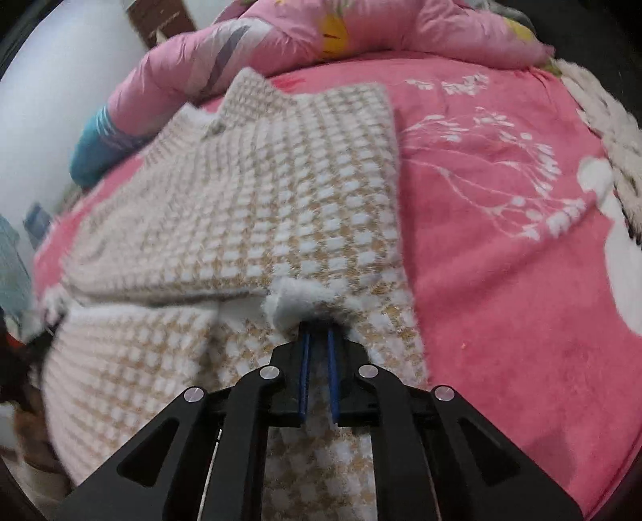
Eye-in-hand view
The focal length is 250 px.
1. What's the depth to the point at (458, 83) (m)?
That's 0.26 m.
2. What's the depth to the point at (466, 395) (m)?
That's 0.09 m.
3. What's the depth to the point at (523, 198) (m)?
That's 0.13 m.
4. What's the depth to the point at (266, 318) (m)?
That's 0.12 m.
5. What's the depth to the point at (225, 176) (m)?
That's 0.18 m.
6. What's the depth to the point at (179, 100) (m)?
That's 0.52 m.
